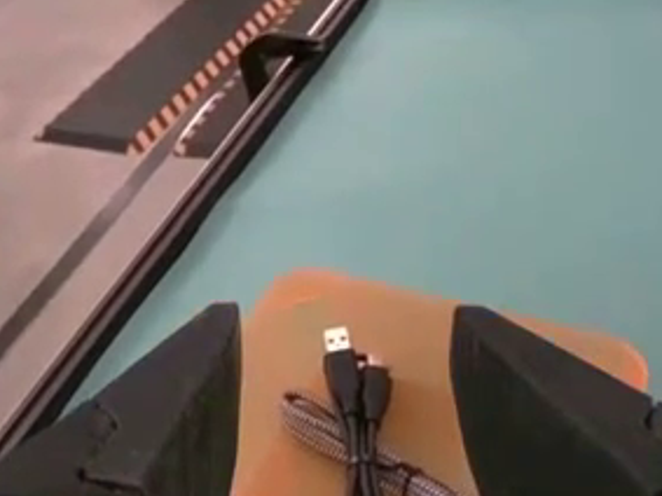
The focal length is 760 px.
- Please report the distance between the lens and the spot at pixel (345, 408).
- 391 millimeters
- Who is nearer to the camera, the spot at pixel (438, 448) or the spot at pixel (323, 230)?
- the spot at pixel (438, 448)
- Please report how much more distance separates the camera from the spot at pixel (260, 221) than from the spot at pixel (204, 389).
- 473 millimeters
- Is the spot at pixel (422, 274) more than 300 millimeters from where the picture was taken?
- yep
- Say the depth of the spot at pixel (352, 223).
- 526 millimeters
